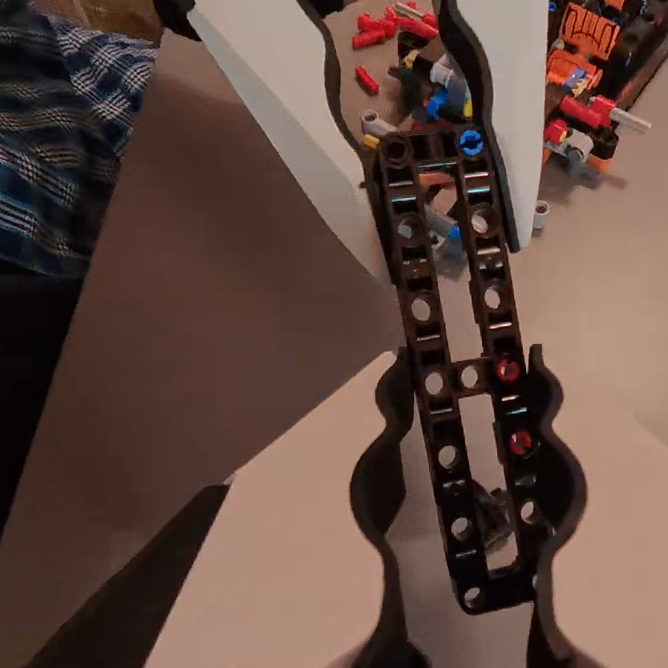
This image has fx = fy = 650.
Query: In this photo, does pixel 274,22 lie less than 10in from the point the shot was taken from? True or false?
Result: True
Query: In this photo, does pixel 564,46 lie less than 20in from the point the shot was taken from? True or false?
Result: True
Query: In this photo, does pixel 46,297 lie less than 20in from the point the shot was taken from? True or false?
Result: True
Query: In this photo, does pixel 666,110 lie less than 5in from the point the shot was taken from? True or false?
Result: False
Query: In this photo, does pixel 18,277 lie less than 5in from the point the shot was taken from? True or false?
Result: False
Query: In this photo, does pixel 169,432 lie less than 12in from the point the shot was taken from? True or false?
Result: True
